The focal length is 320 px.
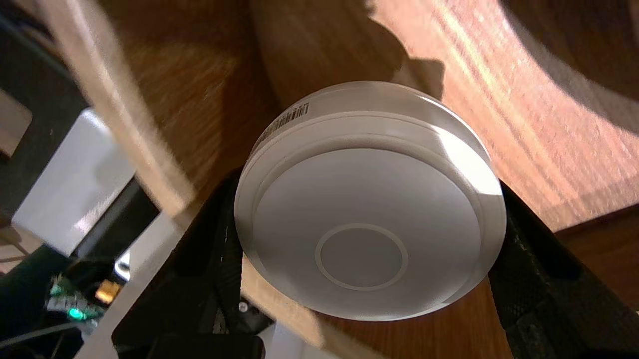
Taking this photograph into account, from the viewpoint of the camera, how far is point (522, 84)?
168mm

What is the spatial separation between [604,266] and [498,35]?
14.3cm

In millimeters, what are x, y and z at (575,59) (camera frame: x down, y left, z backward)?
(-60, -128, -158)

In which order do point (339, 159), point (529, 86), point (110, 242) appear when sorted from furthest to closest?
1. point (110, 242)
2. point (529, 86)
3. point (339, 159)

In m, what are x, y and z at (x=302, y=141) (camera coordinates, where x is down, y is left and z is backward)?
(-0.009, 0.004, -0.076)

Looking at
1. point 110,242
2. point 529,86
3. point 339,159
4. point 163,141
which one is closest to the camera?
point 339,159

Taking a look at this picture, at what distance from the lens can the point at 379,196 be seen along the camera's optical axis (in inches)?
3.00

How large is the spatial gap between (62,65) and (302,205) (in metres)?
0.225

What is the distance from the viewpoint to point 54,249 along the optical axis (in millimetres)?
288

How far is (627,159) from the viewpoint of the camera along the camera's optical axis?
178 millimetres

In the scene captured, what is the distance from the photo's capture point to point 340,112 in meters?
0.074

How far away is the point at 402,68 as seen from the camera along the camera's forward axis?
17.8 cm

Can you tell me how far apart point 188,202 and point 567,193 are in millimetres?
216

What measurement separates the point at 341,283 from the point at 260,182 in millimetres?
37

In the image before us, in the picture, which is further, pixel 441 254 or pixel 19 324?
pixel 19 324

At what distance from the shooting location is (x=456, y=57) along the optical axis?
16.9cm

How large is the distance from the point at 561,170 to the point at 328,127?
7.21 inches

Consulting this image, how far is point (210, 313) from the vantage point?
0.219ft

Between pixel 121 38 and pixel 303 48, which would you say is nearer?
pixel 121 38

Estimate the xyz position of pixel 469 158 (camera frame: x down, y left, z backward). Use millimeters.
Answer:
(-5, -35, -74)

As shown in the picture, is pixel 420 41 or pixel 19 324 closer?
pixel 420 41

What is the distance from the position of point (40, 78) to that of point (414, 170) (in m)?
0.262

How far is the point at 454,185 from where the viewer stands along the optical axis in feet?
0.241
